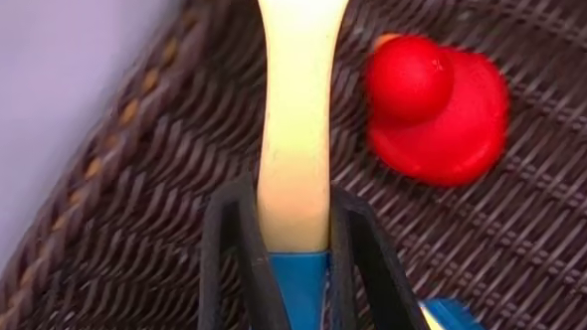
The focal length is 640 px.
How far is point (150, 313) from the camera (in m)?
0.242
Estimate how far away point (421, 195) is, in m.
0.236
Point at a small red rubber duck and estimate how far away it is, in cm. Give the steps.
Location: (434, 86)
Edge pixels: (367, 92), (506, 134)
Span in pixels = √((506 - 367)² + (134 - 92)²) = 145 px
Real span ≈ 4.7 cm
Depth = focal length × real span / span in pixels = 640 × 4.7 / 145 = 20.7 cm
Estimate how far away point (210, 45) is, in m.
0.182
